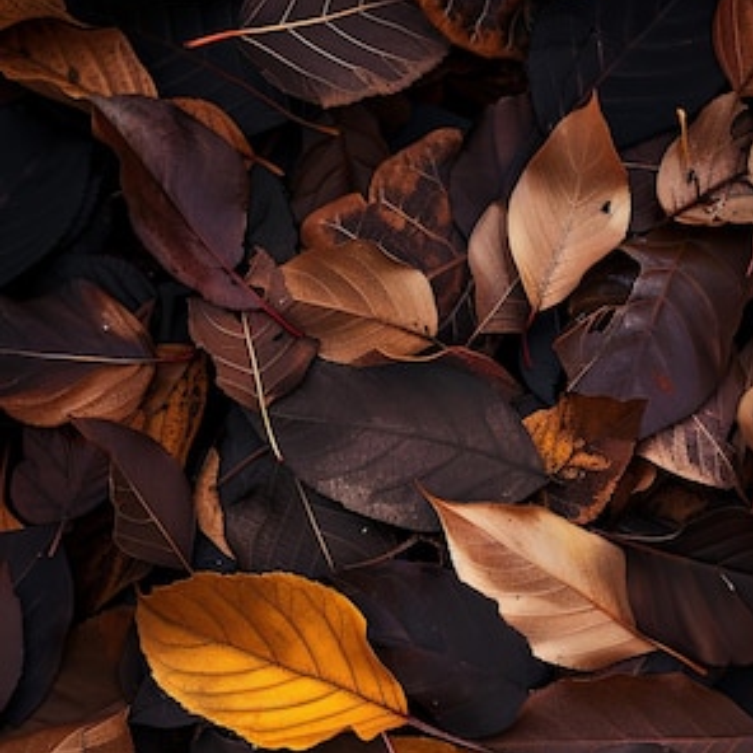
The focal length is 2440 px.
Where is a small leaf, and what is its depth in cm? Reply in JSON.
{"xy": [268, 657], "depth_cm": 63.0}
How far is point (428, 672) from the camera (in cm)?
64.1
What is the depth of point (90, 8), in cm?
65.7
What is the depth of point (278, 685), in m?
0.632
